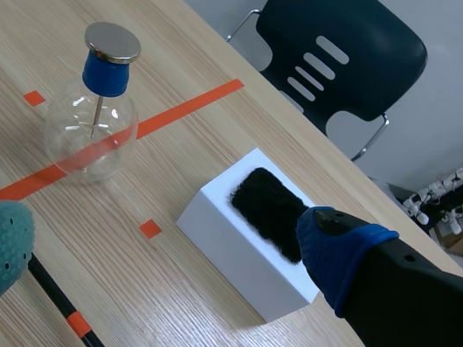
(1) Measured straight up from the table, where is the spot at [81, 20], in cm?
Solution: 0.0
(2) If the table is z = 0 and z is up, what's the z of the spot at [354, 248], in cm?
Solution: 28.0
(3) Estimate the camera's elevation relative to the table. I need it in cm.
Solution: 34.1
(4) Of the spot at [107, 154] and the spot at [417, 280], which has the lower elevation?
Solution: spot at [107, 154]
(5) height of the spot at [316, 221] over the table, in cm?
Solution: 27.0
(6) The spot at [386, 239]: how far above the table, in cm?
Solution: 28.7
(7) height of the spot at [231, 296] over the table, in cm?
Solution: 0.0
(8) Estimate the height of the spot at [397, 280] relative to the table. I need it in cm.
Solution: 28.9
